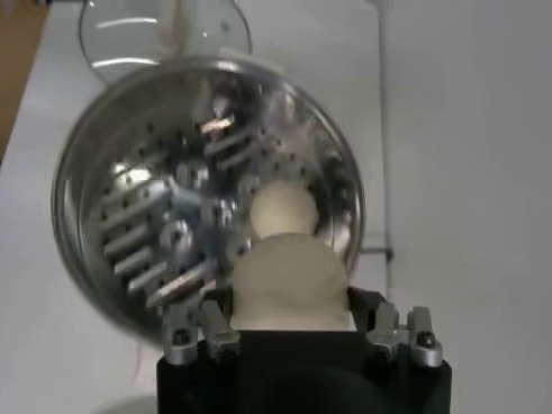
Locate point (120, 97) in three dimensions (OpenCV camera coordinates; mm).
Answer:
(-152, -107, 359)

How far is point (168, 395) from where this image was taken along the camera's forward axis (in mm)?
129

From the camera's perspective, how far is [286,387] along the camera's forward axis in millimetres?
130

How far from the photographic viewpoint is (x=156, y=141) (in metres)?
0.425

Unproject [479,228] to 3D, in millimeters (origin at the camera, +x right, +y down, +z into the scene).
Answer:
(248, 27, 448)

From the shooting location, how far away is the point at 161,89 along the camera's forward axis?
1.300 ft

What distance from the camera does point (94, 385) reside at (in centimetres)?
46.2

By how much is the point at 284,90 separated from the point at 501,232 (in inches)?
11.49

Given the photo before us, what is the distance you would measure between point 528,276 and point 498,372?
0.110 meters

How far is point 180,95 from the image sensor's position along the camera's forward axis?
417mm

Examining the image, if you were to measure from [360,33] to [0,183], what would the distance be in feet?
2.243

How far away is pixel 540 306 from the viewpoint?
0.359 metres

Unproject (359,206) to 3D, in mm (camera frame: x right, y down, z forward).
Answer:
(85, -1, 378)

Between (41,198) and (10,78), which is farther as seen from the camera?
(10,78)

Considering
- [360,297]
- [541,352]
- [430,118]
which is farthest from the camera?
[430,118]

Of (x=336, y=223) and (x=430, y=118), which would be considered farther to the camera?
(x=430, y=118)

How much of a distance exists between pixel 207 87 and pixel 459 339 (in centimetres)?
42.7

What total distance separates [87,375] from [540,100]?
623 millimetres

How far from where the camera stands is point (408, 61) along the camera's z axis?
2.156ft

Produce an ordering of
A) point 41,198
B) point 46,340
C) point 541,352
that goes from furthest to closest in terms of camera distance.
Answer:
point 41,198, point 46,340, point 541,352

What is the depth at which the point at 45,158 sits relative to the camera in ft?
1.746

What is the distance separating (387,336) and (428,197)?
1.454ft
